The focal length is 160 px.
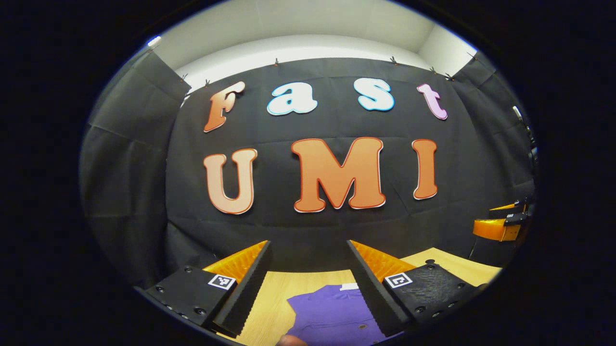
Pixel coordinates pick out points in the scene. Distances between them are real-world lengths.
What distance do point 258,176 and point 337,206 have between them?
0.343 metres

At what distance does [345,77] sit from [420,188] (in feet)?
2.358

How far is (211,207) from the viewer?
621mm

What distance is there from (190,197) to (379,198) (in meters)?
0.899

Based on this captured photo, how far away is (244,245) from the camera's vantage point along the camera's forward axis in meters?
0.622

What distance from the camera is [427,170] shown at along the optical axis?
0.548m

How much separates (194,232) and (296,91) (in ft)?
3.201

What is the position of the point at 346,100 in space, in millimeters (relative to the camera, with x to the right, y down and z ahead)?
(177, -396, 606)

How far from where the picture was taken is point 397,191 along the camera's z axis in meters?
0.555

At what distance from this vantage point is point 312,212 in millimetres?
585

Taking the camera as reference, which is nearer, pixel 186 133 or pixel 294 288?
pixel 294 288

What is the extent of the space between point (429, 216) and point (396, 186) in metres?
0.274

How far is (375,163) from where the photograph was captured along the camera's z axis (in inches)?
22.54

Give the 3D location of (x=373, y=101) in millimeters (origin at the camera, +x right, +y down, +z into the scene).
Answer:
(307, -398, 586)

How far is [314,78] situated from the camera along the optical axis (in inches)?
25.34

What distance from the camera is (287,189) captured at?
1.970 feet

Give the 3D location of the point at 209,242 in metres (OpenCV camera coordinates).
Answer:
(-0.516, 0.392, 0.620)

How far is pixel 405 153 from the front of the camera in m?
0.562

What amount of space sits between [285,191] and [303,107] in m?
0.420
